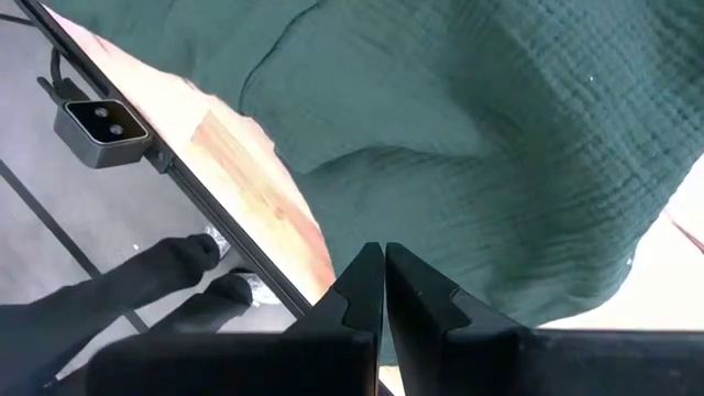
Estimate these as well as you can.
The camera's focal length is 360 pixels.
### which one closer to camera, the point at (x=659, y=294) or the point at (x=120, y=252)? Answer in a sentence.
It looks like the point at (x=659, y=294) is nearer.

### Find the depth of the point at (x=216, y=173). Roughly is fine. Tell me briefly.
0.3 meters.

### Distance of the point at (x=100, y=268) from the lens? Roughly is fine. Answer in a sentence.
That's 1.5 meters.

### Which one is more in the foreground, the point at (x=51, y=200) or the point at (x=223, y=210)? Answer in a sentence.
That's the point at (x=223, y=210).

